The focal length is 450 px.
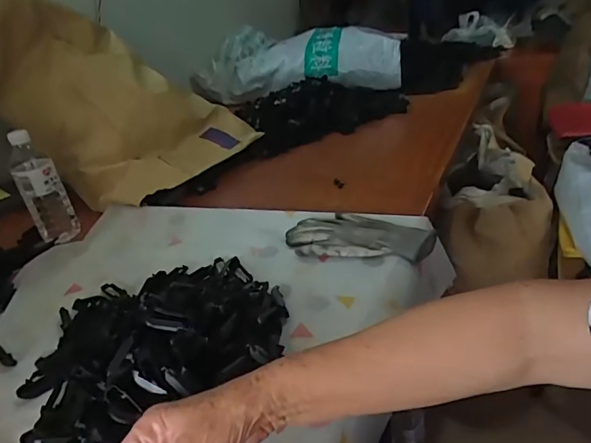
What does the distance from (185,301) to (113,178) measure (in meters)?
0.470

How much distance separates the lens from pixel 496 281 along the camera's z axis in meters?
1.009

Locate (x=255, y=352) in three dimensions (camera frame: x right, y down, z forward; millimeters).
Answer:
(-43, 139, 471)

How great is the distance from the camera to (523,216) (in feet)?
3.088

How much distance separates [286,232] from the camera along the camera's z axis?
0.722 meters

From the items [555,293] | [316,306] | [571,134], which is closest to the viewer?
[555,293]

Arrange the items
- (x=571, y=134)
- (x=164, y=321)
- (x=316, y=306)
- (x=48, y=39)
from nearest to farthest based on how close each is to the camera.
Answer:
(x=164, y=321) → (x=316, y=306) → (x=48, y=39) → (x=571, y=134)

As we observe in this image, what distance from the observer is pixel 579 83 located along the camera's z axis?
2.173 metres

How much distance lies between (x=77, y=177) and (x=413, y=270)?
27.43 inches

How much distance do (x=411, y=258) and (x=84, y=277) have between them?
0.506 metres

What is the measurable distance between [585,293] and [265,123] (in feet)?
3.056

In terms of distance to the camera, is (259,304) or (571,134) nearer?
(259,304)

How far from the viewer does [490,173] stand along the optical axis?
1.056 metres

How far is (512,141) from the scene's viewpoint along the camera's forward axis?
1.664 metres

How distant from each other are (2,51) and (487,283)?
1.172m

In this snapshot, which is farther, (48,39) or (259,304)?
(48,39)

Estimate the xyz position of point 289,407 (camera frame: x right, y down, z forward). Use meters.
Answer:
(-0.005, 0.143, 0.341)

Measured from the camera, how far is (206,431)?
1.029 feet

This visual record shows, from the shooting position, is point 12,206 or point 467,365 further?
point 12,206

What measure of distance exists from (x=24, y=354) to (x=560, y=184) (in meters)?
1.139

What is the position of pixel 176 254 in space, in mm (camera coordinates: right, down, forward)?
(-195, 54, 729)

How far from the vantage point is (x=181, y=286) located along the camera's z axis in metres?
0.572

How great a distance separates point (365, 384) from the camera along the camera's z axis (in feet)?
1.112
